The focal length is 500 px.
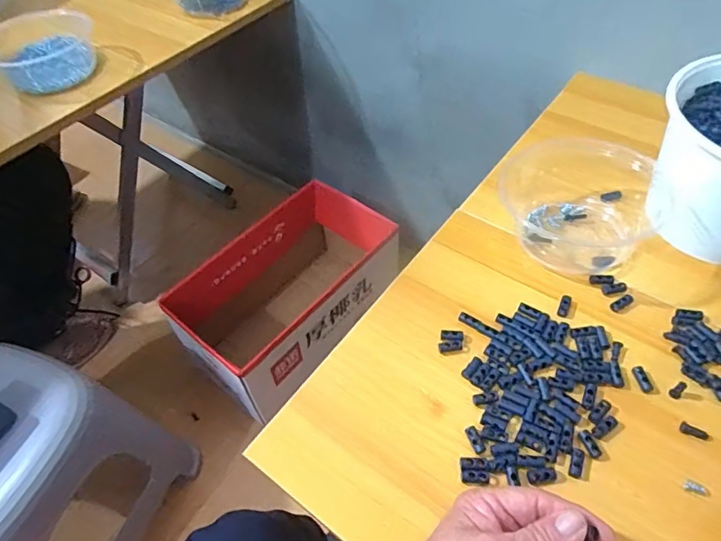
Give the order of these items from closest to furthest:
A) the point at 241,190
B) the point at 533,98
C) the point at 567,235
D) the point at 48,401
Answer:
the point at 567,235
the point at 48,401
the point at 533,98
the point at 241,190

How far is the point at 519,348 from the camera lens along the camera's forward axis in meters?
0.378

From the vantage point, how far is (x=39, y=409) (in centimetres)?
57.4

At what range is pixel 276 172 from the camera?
54.48 inches

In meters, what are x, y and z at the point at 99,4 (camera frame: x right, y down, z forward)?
(-0.452, -0.461, 0.863)

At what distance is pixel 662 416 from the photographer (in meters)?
0.345

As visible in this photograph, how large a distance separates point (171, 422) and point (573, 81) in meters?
0.808

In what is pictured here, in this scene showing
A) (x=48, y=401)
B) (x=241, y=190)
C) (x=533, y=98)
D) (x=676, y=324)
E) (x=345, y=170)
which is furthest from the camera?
(x=241, y=190)

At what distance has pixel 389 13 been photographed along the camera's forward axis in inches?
29.36

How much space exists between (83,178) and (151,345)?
1.930 feet

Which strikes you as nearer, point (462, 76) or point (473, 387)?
point (473, 387)

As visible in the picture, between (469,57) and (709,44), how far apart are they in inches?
11.18

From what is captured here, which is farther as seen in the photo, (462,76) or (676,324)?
(462,76)

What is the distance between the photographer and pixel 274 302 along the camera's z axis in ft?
3.244

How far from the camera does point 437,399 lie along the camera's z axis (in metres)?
0.363

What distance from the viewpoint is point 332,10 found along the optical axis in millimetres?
811

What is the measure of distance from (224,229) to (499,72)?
0.700 metres

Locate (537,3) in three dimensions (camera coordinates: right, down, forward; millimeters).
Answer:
(219, -330, 616)

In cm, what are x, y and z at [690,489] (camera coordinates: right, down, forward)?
(20.9, 13.8, 31.5)

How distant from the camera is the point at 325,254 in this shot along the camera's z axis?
42.32 inches

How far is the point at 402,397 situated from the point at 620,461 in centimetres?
14.9

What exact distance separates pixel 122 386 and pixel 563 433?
0.802 m

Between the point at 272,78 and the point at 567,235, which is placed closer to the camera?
the point at 567,235
